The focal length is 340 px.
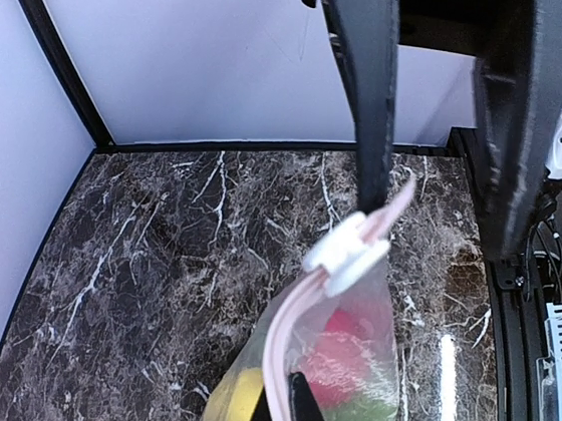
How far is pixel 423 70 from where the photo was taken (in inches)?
19.21

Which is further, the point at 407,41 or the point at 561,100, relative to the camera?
the point at 407,41

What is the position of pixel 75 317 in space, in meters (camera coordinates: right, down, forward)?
(-0.299, 0.158, 0.426)

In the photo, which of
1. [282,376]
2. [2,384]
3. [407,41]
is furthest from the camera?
[2,384]

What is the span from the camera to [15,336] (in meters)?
0.41

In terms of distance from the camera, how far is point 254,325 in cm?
40.1

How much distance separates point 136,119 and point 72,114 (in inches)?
5.57

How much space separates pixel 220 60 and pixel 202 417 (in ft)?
1.71

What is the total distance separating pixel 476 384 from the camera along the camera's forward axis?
31.7 cm

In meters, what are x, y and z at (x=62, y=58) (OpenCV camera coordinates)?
(-0.416, -0.288, 0.521)

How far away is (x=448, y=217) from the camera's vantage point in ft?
1.50

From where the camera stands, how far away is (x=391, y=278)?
0.41m

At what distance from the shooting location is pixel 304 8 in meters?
0.44

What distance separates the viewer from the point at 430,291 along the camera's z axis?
1.299ft

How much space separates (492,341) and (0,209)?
74.6 cm

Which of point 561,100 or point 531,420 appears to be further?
point 531,420

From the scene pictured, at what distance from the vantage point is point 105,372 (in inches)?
14.76

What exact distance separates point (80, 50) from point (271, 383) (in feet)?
2.20

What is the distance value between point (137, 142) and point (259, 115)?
292mm

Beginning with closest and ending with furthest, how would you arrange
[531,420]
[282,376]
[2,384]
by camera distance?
[282,376], [531,420], [2,384]

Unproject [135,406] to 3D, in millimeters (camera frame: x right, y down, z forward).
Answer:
(-176, 240, 348)

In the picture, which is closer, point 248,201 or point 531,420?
point 531,420

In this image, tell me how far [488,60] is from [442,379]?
0.36 m
